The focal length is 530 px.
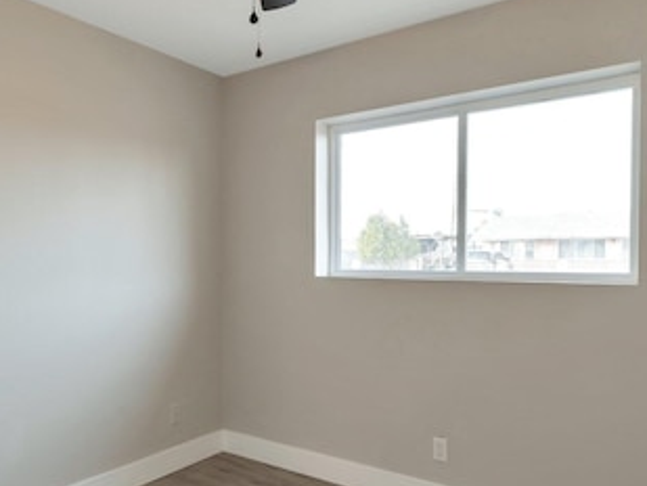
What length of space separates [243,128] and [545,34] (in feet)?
5.71

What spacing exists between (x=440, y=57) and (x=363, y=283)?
48.4 inches

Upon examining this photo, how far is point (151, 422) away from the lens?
9.68 feet

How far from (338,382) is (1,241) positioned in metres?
1.97

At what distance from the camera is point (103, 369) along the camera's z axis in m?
2.66

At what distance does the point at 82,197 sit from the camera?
8.56 feet

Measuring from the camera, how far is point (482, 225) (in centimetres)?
288

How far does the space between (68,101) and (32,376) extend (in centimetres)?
139

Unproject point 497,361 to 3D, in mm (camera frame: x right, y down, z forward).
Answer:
(808, 585, 2694)

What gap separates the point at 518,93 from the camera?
282cm

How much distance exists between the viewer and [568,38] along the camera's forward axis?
2622mm

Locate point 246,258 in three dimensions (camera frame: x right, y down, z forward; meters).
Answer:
(-0.54, 0.11, 3.46)

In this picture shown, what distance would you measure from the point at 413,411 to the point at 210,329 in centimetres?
140

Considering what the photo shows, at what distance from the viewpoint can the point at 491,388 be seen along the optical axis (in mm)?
2699

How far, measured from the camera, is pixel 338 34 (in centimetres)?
300

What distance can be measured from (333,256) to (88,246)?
4.79ft

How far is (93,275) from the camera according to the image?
2645mm

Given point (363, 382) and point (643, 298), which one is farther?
point (363, 382)

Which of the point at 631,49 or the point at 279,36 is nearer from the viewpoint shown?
the point at 631,49

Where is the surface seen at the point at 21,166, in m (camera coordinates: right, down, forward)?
(-1.44, -0.36, 2.32)
